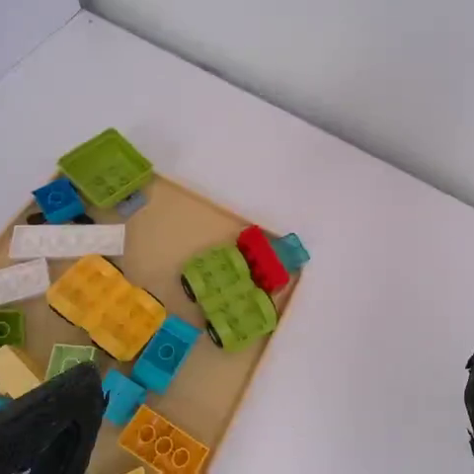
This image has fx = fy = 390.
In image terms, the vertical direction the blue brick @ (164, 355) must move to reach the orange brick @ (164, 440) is down.
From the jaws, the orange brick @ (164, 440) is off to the left as seen in the photo.
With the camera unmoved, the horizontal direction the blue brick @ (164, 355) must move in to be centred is right.
